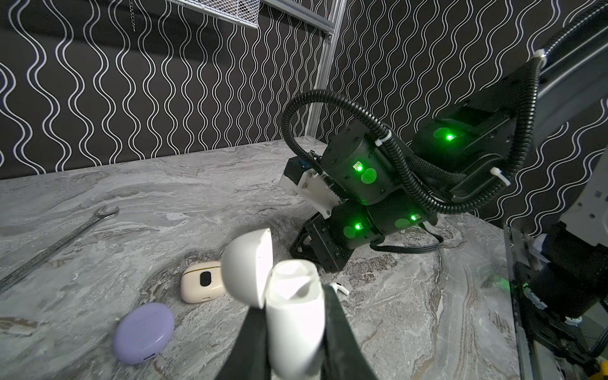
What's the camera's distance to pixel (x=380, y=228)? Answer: 234 millimeters
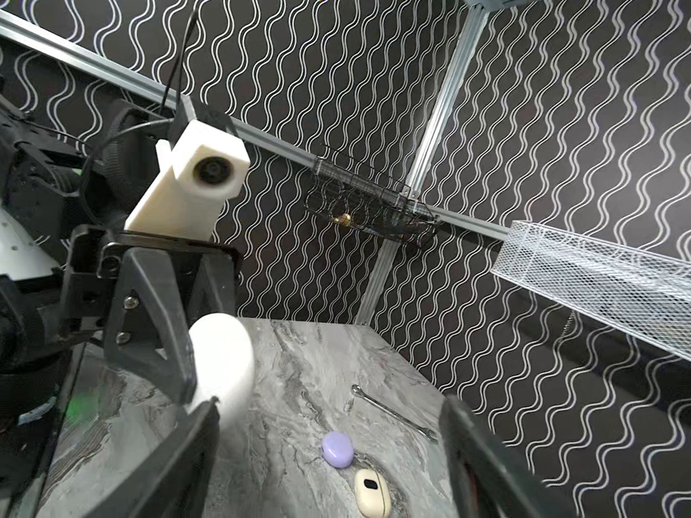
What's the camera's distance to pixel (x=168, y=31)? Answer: 486 millimeters
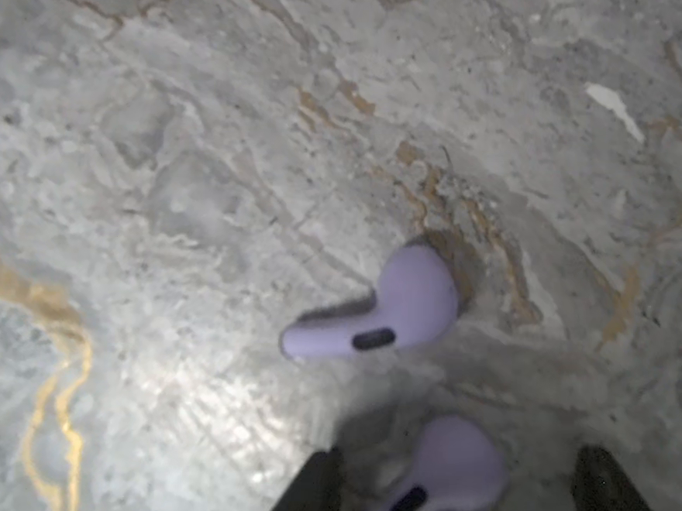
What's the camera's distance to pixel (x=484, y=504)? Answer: 100 millimeters
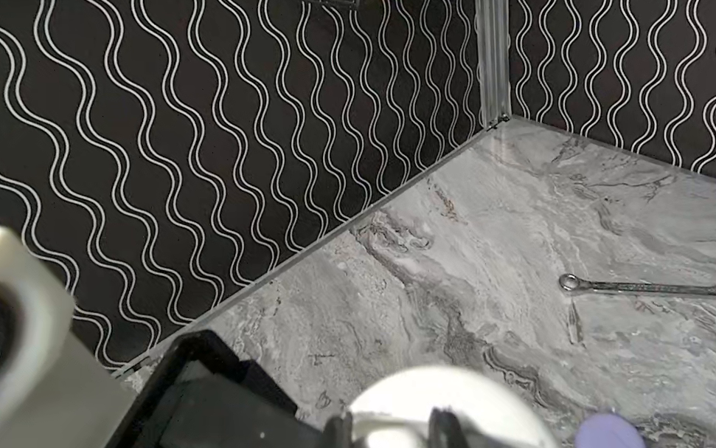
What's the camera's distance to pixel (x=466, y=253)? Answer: 581 millimeters
